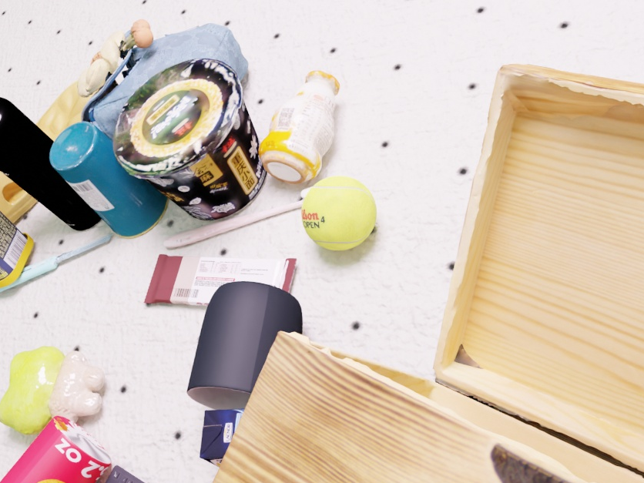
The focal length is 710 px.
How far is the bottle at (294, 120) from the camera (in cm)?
68.5
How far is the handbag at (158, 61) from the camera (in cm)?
78.2
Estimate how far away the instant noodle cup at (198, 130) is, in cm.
70.3
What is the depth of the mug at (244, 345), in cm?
60.4
